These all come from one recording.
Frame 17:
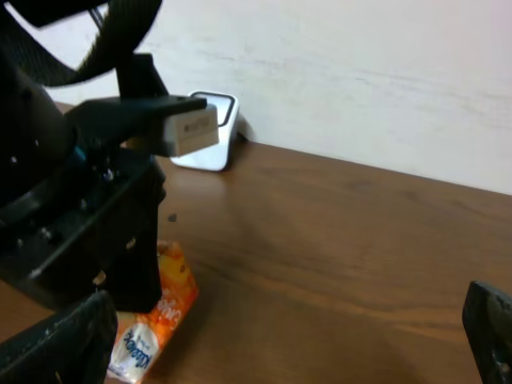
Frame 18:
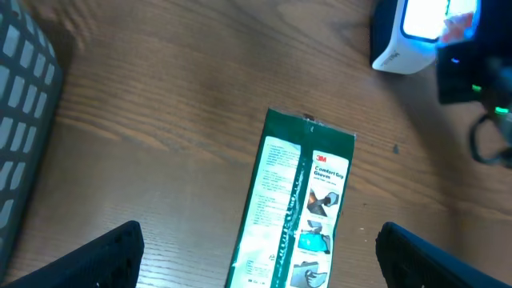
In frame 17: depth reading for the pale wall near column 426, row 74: 50 centimeters
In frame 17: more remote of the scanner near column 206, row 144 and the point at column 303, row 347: The point at column 303, row 347
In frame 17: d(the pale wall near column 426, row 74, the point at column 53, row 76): 51 centimeters
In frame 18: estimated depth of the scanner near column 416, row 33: 37 centimeters
